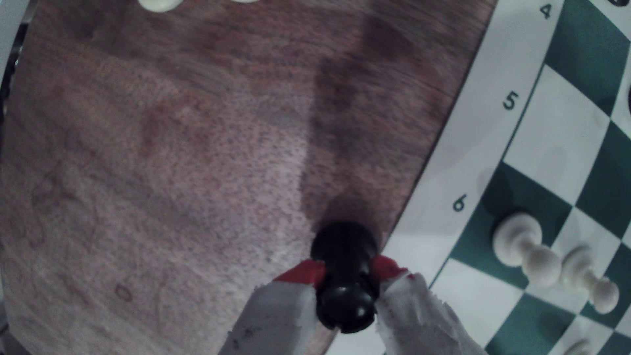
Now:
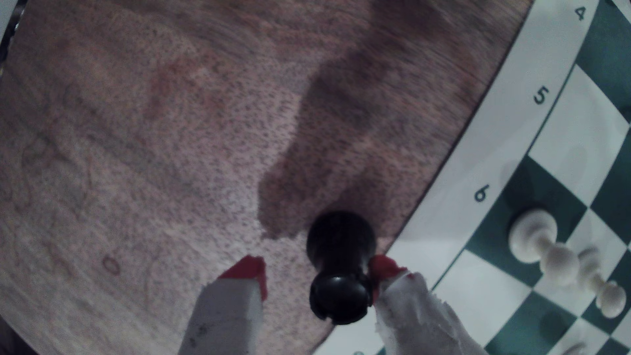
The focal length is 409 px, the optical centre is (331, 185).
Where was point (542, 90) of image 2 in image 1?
[511, 95]
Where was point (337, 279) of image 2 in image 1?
moved
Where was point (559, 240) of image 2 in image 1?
[544, 241]
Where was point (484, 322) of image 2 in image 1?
[481, 325]
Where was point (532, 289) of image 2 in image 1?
[524, 291]
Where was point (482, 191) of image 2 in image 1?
[460, 201]
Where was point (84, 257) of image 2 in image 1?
[97, 286]
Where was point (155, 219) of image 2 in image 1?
[159, 248]
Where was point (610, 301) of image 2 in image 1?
[603, 298]
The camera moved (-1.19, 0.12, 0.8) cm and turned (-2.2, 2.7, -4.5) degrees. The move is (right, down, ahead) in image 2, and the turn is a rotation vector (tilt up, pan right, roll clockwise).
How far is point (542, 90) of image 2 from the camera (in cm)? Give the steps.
Same point in image 1: (511, 95)
Lens distortion: too large to triangulate
Depth by eye: about 10.9 cm
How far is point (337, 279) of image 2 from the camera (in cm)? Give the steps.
Same point in image 1: it moved, so can't triangulate
Depth by eye: about 9.6 cm
